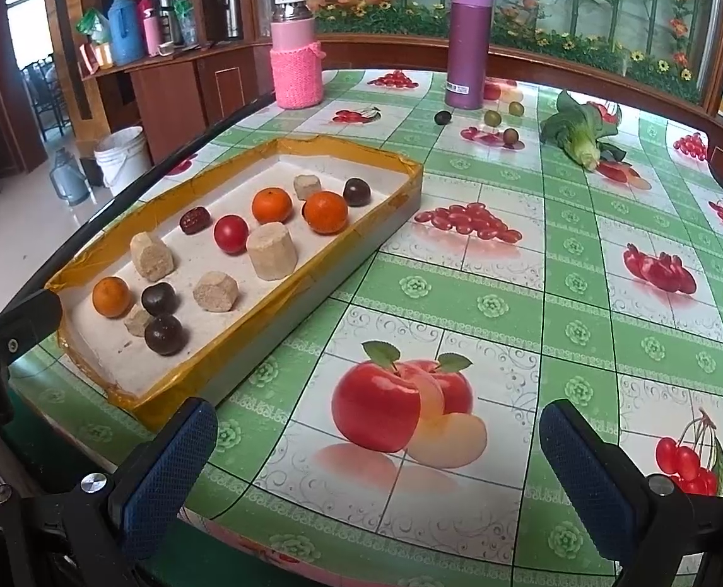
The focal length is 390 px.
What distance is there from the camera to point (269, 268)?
0.280 metres

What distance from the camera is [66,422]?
17.7 centimetres

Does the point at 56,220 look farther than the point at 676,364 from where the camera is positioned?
Yes

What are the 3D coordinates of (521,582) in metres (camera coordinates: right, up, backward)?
(0.073, -0.136, -0.133)

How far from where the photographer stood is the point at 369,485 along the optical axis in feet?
0.591

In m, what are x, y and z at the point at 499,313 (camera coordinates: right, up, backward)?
(0.096, -0.014, -0.260)

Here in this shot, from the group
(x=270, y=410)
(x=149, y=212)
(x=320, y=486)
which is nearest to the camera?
(x=320, y=486)

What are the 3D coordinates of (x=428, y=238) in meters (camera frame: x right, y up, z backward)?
(0.055, 0.046, -0.318)

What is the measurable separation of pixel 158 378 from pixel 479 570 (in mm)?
214

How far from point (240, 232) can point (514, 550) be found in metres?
0.287

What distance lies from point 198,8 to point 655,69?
5.872ft

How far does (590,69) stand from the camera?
3.243 feet

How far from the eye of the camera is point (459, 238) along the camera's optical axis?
12.51 inches

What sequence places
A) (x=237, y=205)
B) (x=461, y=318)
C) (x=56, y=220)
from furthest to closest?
(x=56, y=220) > (x=237, y=205) > (x=461, y=318)

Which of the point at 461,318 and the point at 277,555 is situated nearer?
the point at 277,555

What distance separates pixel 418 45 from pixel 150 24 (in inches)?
45.39

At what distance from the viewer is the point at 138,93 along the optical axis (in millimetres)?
1375

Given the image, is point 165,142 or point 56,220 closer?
point 165,142

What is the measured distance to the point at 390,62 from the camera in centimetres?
119.6

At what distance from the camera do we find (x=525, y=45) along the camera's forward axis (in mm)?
1035

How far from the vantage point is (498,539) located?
15.3cm

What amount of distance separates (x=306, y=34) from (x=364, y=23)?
0.913 metres

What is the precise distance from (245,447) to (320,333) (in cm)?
8.9
